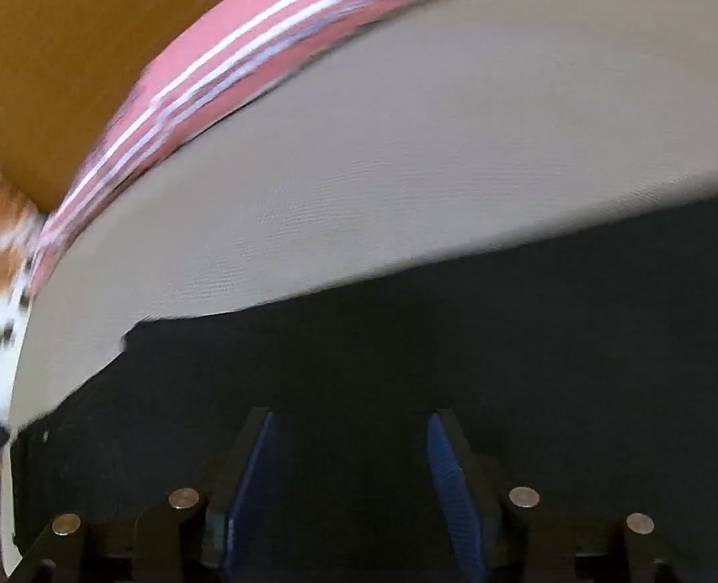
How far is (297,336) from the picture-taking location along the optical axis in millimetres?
231

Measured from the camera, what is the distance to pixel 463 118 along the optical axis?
0.799 feet

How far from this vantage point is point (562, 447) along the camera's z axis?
13.9 centimetres

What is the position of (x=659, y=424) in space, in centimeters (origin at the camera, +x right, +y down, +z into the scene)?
(11.7, 4.9, 12.2)

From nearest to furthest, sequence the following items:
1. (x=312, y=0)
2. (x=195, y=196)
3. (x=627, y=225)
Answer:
(x=627, y=225), (x=312, y=0), (x=195, y=196)

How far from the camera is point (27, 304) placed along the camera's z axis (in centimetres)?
65.6

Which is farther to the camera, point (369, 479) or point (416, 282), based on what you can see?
point (416, 282)

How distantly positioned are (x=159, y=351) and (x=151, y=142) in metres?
0.303

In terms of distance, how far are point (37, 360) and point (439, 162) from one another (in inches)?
25.79

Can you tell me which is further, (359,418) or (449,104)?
(449,104)

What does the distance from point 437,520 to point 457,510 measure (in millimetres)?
82

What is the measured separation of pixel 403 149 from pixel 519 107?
81 mm

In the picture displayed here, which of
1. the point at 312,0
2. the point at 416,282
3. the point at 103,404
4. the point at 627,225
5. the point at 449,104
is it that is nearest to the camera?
the point at 627,225

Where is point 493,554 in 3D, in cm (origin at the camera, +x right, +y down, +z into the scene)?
(2.6, 5.0, 6.4)

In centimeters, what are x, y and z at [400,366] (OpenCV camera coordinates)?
(2.0, 3.5, 19.2)

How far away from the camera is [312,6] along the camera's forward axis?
32.4cm

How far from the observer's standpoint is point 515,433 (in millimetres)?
152

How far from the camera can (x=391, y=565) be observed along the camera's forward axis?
150 mm

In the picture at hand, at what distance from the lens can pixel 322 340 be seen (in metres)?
0.222

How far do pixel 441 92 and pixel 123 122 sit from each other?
1.339 ft

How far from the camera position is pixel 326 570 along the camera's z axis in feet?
0.532

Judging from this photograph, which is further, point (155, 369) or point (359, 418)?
point (155, 369)

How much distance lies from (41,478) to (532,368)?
0.471 metres
